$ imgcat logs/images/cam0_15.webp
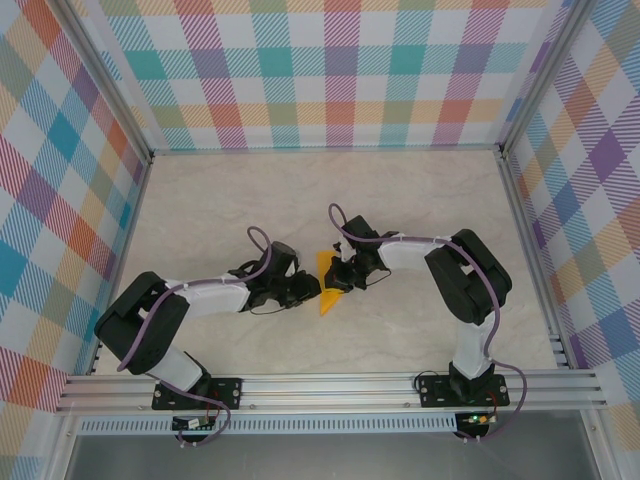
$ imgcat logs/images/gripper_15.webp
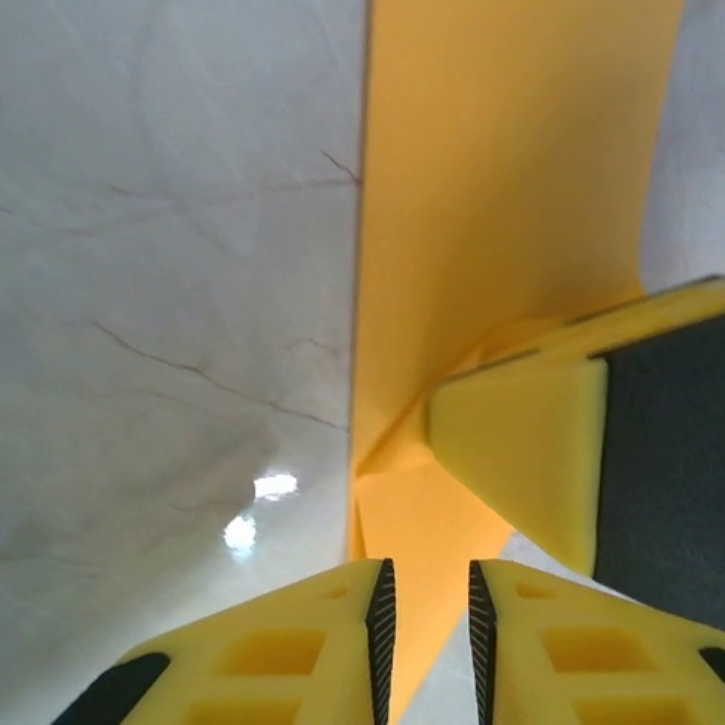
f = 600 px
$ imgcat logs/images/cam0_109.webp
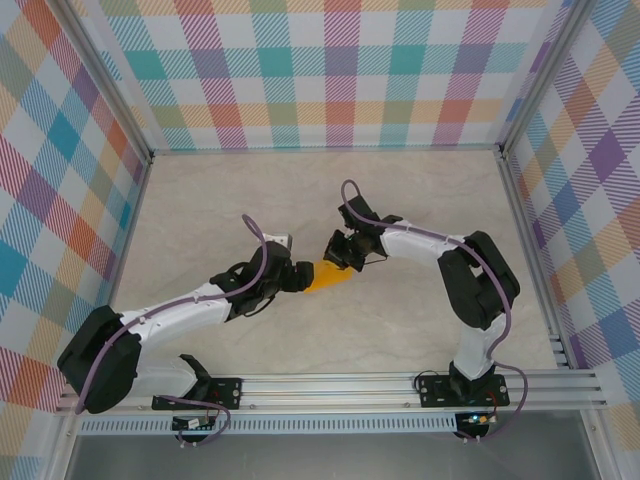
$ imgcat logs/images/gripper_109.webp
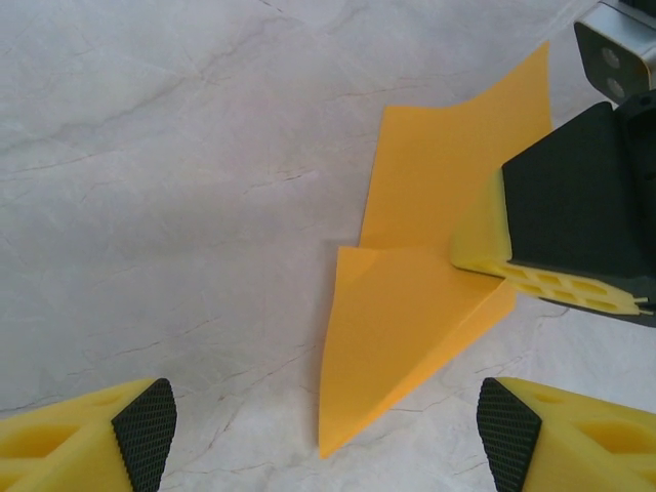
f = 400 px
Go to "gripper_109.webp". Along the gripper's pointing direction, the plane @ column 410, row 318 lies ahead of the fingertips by 2.8 inches.
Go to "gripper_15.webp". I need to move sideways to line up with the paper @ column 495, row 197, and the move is 0.5 inches right.
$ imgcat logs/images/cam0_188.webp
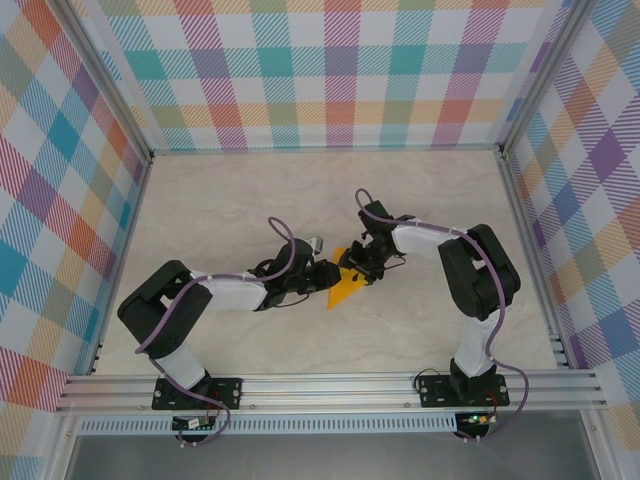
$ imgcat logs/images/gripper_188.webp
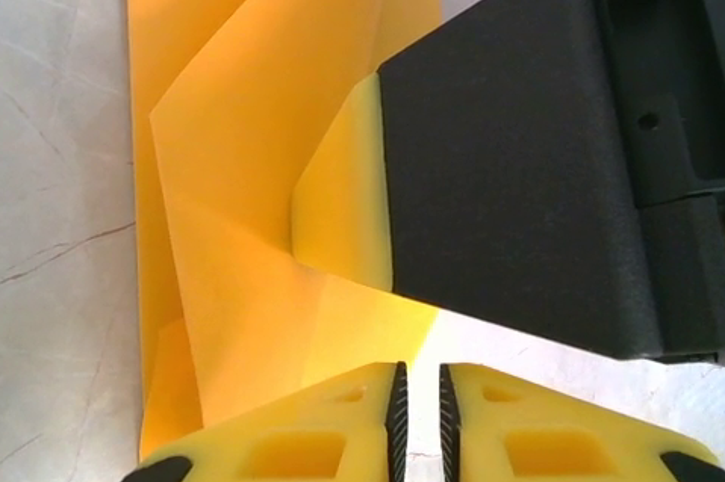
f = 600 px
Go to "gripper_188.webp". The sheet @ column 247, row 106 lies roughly 2.8 inches from the fingertips.
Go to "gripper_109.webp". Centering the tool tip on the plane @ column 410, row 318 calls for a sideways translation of 1.4 inches right.
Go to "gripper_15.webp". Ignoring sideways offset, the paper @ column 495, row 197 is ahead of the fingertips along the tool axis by 2.2 inches.
